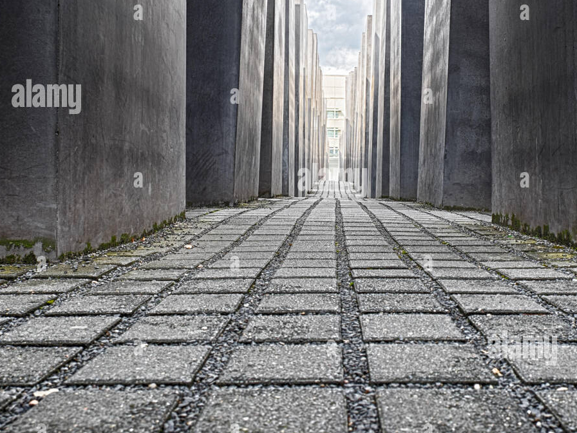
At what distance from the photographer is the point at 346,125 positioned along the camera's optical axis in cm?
4836

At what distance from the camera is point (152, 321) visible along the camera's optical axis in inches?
84.7

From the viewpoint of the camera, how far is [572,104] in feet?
12.4

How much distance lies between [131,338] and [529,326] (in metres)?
1.60

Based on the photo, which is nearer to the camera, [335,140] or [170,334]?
[170,334]

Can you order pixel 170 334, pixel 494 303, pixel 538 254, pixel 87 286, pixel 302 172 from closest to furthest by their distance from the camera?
pixel 170 334 < pixel 494 303 < pixel 87 286 < pixel 538 254 < pixel 302 172

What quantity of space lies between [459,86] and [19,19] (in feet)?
22.5

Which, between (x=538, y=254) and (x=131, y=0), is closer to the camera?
(x=538, y=254)

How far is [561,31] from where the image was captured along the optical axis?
3.94 meters

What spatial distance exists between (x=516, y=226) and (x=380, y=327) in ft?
12.9

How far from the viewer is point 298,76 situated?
20.5m

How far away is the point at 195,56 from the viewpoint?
8.59 m

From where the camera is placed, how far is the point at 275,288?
8.86 ft

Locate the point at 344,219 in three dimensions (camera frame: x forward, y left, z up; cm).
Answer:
(703, -82, -4)

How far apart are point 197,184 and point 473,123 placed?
4967mm

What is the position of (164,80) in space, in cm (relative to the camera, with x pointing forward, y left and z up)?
(550, 136, 150)

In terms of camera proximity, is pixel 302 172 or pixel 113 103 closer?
pixel 113 103

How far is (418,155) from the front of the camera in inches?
501

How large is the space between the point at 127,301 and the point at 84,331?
470 mm

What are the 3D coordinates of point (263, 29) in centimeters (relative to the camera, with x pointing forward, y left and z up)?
(1139, 57, 438)

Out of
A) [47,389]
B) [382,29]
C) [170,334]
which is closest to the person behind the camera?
[47,389]

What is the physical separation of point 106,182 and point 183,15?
329 cm

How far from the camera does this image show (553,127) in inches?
164
